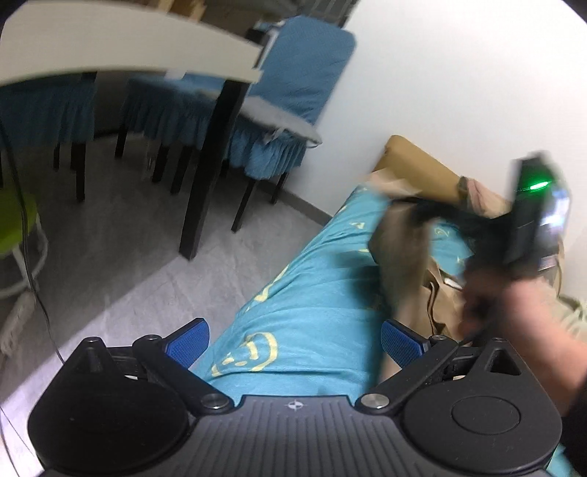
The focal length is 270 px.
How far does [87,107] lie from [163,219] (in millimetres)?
514

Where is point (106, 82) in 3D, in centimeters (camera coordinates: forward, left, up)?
(85.6, 89.7, 81.4)

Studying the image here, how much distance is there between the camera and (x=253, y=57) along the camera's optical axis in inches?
18.64

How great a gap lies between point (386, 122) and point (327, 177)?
15.07 inches

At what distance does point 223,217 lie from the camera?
3.615 ft

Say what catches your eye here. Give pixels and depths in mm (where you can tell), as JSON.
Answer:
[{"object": "white table", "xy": [128, 48]}, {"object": "turquoise sheet", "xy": [312, 294], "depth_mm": 310}, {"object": "green stool", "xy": [15, 224]}, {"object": "tan headboard", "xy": [422, 165], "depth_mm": 951}]

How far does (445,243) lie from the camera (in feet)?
2.187

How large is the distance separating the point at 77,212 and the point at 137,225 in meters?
0.255

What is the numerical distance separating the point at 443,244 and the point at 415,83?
76.5cm

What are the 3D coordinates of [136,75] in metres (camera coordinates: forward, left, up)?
(0.869, 0.717, 0.805)

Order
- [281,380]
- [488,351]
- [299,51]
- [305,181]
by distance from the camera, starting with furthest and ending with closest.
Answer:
[305,181], [299,51], [281,380], [488,351]

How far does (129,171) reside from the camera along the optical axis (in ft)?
3.446

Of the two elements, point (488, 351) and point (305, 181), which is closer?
point (488, 351)

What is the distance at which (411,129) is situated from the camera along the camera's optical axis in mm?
1012

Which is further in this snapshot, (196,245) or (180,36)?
(196,245)

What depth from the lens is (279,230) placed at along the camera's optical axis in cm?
119.8

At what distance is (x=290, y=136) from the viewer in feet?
2.922

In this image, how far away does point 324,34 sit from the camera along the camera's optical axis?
0.916 meters
